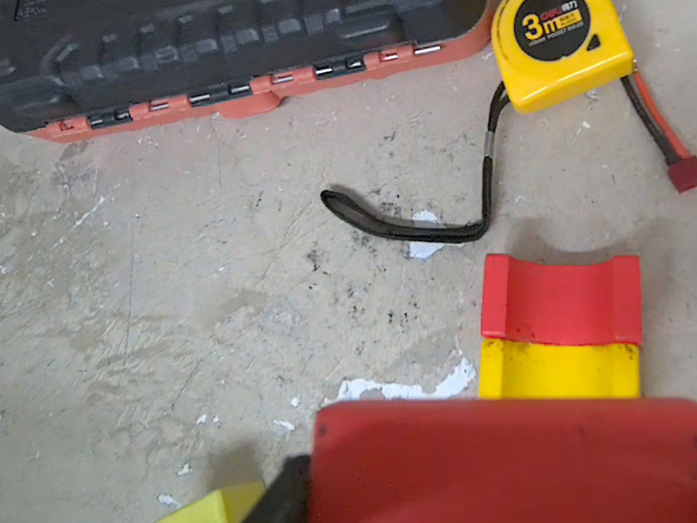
1. Can you tell how far the spot at <154, 518> is from the camera? Use inches. Tell me briefly.
Looks like 12.3 inches.
2. Determine the distance from the spot at <638, 170> to the spot at <186, 128>. Use inches. Tell me briefly.
Close to 9.6 inches.
3. What depth does the camera see the spot at <332, 368> at? Use inches. Tell me briefly.
Estimated at 11.3 inches.
4. Give the 3D distance separating the spot at <574, 413> and the spot at <332, 368>. Use inches. Tell me briefly.
About 8.0 inches.
5. Tell me the distance from the viewpoint to the spot at <450, 183>. Use inches. Tell me briefly.
Estimated at 10.9 inches.
